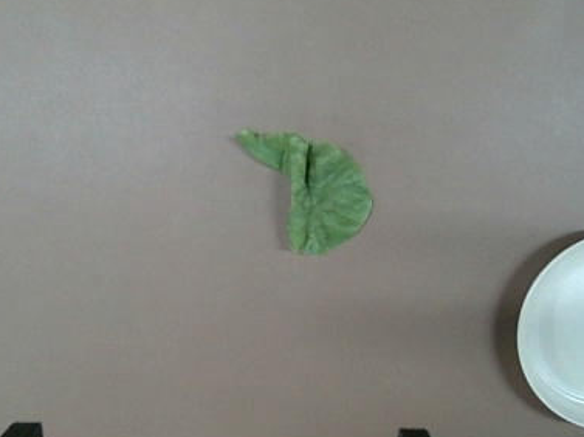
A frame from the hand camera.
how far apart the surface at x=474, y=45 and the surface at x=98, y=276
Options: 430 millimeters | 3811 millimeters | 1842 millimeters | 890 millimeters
430 millimeters
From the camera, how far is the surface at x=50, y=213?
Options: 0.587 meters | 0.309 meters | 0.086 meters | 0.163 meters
0.587 meters
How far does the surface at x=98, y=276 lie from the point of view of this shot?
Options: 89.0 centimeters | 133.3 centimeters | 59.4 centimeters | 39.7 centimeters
59.4 centimeters
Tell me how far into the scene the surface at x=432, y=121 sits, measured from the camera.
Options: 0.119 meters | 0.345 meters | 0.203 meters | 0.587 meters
0.587 meters
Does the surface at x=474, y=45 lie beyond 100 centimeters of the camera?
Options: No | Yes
No
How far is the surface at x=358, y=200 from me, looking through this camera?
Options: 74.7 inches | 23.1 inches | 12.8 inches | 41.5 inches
23.1 inches
